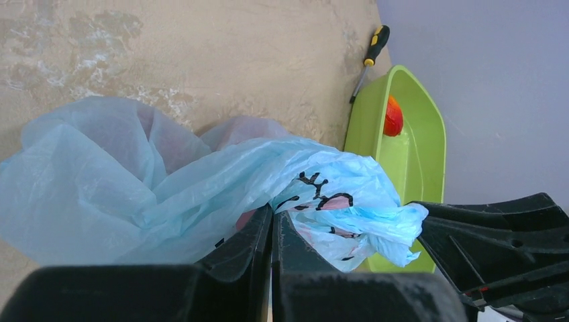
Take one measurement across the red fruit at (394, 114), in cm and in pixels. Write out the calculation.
Real size ≈ 6.4 cm
Opposite edges: (391, 136), (397, 101)
Size in the image = √((397 - 391)² + (136 - 101)²) = 36 px
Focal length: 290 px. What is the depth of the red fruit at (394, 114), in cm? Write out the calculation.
Depth = focal length · real size / size in the image = 290 · 6.4 / 36 = 51.6 cm
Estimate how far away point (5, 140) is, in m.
0.20
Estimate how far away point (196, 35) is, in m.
0.31
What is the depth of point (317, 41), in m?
0.45
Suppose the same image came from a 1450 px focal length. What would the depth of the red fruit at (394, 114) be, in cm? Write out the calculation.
Depth = focal length · real size / size in the image = 1450 · 6.4 / 36 = 257.8 cm
